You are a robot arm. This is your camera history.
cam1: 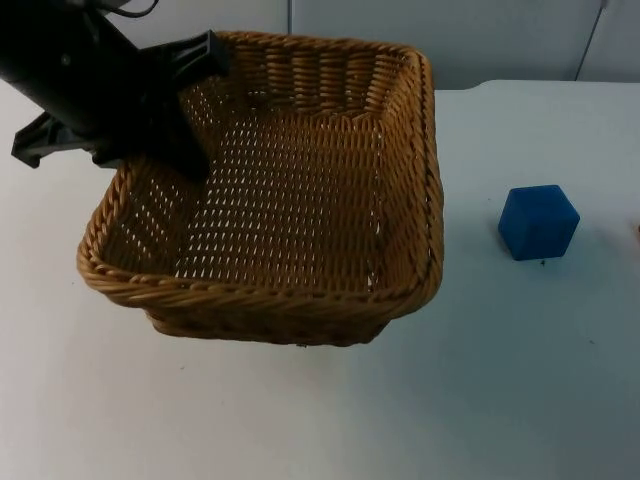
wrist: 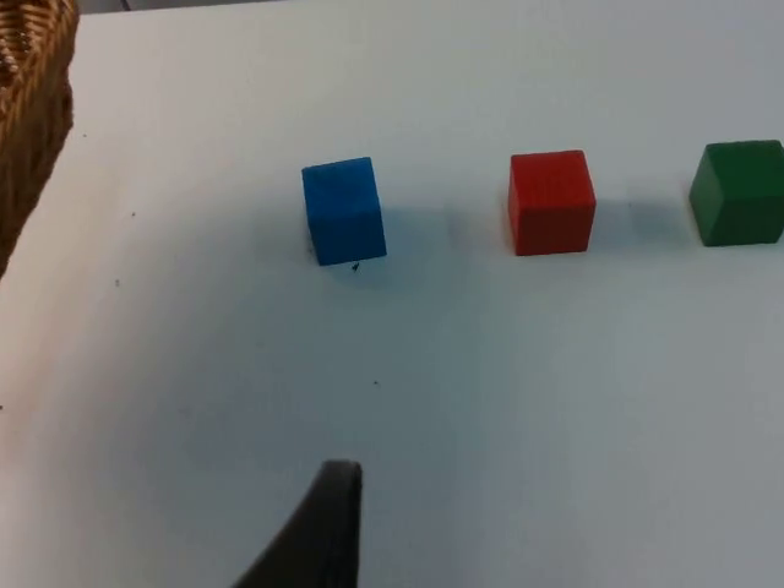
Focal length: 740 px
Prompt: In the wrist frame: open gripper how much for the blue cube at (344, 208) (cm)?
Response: 4.8

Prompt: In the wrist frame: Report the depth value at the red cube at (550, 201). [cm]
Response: 47.4

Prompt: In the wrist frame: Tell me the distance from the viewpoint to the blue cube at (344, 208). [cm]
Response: 48.7

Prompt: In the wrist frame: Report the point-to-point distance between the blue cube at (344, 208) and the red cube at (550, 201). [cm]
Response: 13.2

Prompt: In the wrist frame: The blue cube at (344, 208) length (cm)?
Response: 6.8

